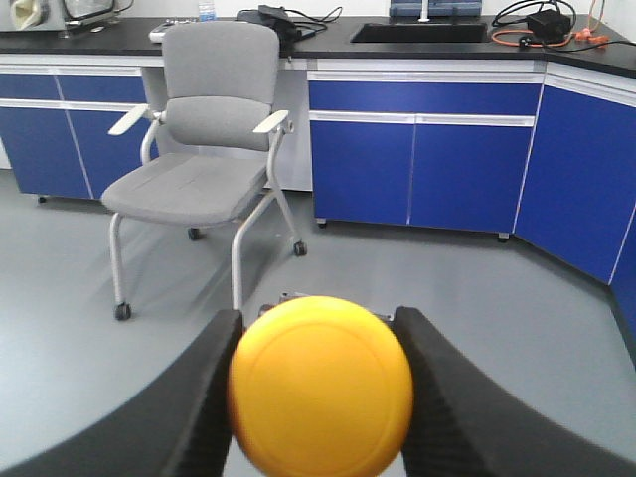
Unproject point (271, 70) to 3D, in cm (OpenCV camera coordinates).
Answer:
(-14.8, -49.7, 160.7)

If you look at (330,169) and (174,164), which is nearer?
(174,164)

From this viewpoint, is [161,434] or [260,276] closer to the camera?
[161,434]

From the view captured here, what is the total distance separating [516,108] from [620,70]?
0.331m

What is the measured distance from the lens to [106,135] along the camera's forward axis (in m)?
2.063

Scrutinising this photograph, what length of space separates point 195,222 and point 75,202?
1.318 metres

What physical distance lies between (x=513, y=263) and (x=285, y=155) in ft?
3.236

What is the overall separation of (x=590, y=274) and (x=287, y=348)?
181.2 centimetres

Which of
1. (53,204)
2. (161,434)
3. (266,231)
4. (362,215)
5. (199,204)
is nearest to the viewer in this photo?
(161,434)

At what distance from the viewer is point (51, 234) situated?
7.143ft

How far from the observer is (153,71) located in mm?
1908

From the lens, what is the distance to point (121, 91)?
1935mm

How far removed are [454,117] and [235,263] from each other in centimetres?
90.0

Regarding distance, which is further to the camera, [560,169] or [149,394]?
[560,169]

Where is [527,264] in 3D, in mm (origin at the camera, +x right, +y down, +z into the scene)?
(774, 157, 1823)

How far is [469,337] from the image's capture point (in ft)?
4.992

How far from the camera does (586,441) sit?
0.068m

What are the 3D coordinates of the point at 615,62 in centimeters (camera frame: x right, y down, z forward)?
(84.8, -45.6, 140.6)

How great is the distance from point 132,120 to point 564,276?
1.594 meters

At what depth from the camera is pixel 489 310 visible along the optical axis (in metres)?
1.621

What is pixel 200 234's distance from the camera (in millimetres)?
2099

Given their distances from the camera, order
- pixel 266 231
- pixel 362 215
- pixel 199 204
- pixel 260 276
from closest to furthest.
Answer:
pixel 199 204, pixel 260 276, pixel 362 215, pixel 266 231

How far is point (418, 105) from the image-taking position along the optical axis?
1708 millimetres
